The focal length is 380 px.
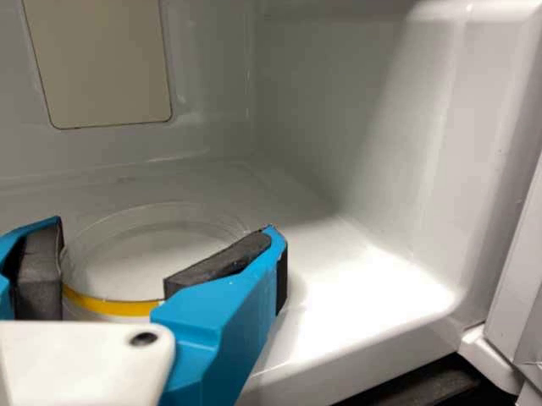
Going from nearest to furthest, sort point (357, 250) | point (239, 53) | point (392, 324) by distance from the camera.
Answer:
point (392, 324)
point (357, 250)
point (239, 53)

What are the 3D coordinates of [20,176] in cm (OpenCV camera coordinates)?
(-20.3, -2.0, 31.5)

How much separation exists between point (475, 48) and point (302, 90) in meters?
0.15

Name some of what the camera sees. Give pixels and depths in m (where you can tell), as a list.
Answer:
- incubator [364, 152]: 0.233 m
- petri dish [145, 263]

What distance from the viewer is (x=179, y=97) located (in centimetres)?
34.3

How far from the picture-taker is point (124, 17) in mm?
298

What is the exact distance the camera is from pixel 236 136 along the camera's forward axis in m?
0.38

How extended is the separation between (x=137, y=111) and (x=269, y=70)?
0.12 m

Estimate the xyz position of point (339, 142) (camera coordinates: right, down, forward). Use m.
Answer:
(0.048, -0.039, 0.258)

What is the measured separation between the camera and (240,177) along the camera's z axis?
33.8cm

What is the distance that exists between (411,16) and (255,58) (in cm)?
19.7

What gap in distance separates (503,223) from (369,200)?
8.2cm

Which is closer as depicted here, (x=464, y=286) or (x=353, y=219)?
(x=464, y=286)

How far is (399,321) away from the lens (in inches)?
6.94

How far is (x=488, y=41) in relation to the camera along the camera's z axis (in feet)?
0.48

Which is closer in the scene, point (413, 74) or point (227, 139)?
point (413, 74)

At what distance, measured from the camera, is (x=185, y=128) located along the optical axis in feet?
1.17

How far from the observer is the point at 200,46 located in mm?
337
